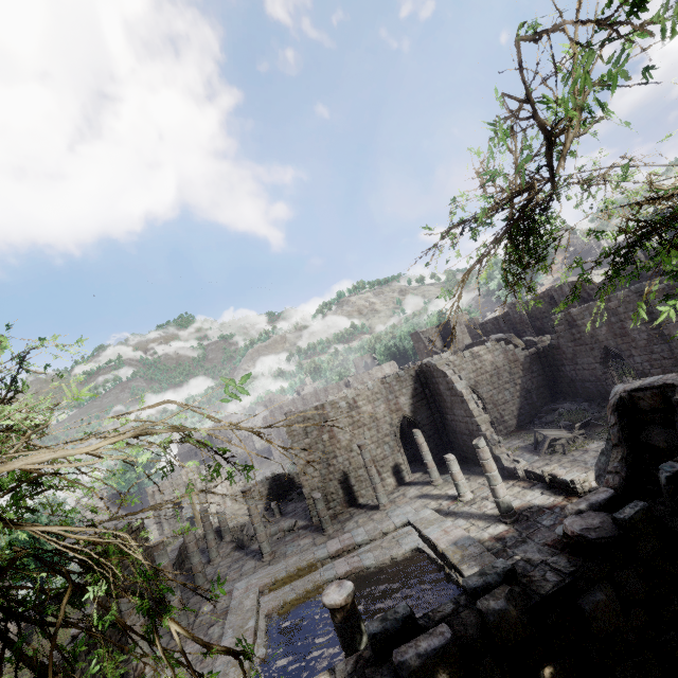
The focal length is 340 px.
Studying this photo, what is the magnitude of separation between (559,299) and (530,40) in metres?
35.8

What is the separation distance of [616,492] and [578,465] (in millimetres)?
14169

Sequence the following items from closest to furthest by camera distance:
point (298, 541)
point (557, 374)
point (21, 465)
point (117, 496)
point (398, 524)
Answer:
point (21, 465) < point (398, 524) < point (298, 541) < point (557, 374) < point (117, 496)

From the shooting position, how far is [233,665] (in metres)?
10.8

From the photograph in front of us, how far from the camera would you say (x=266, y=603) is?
14828mm

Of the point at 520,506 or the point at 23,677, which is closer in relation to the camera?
the point at 520,506

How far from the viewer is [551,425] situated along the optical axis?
22.5 m

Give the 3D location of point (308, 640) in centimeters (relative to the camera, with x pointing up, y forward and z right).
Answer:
(-1036, 1166, -104)

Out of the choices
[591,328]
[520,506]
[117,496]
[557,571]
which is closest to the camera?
[557,571]

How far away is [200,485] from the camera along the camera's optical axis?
29.4 m

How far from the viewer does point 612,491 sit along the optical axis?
4488 mm

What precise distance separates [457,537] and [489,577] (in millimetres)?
10730

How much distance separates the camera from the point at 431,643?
3285mm

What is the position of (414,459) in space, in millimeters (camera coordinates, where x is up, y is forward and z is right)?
(-9161, 25828, 5771)

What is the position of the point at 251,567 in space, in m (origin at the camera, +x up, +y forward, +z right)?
(-12.31, 18.28, -4.71)

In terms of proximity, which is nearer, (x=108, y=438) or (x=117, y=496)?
(x=108, y=438)

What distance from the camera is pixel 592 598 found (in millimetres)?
3602

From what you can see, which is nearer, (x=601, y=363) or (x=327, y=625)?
(x=327, y=625)

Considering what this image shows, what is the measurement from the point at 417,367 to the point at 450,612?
21227 mm

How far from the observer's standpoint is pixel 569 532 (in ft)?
13.4

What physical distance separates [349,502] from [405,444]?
12.1 meters

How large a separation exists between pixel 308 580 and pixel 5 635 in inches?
664

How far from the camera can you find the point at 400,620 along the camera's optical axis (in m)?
3.75
